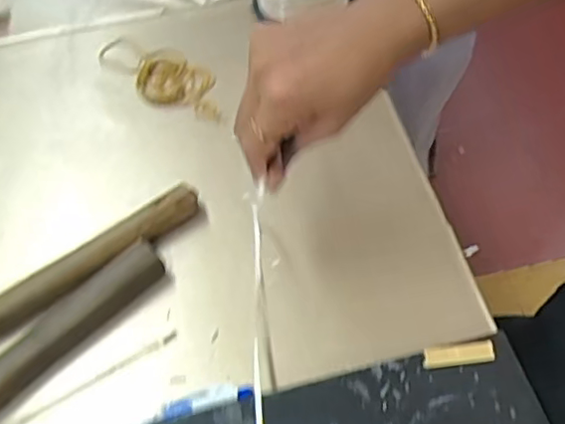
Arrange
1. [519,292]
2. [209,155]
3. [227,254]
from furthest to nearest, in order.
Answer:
1. [519,292]
2. [209,155]
3. [227,254]

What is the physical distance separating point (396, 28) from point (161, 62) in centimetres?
27.0

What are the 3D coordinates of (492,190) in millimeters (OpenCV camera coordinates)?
(499, -51, 1433)

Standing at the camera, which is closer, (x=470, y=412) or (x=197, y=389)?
(x=470, y=412)

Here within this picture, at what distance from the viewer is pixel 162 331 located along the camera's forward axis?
0.392 meters

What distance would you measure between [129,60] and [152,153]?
0.395ft

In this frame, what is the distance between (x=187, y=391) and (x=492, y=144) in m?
1.193

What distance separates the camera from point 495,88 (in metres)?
1.336

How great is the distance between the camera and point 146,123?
1.660 ft

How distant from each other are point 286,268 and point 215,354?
77 mm

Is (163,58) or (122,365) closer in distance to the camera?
(122,365)

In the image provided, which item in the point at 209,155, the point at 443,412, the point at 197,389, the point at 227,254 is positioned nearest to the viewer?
the point at 443,412

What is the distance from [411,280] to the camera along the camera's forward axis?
414 mm

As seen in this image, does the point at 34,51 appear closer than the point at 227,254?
No

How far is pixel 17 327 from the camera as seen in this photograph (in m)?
0.385

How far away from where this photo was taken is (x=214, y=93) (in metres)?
0.517

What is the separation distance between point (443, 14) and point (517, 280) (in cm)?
103.3

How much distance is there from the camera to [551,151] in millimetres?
1444

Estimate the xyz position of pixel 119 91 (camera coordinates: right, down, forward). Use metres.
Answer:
(-0.142, -0.105, 0.522)

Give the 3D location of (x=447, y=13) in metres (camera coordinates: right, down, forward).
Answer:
(0.093, -0.112, 0.340)

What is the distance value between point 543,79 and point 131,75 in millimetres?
1101

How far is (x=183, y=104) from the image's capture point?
1.696 feet

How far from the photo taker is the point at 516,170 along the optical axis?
144.2 centimetres
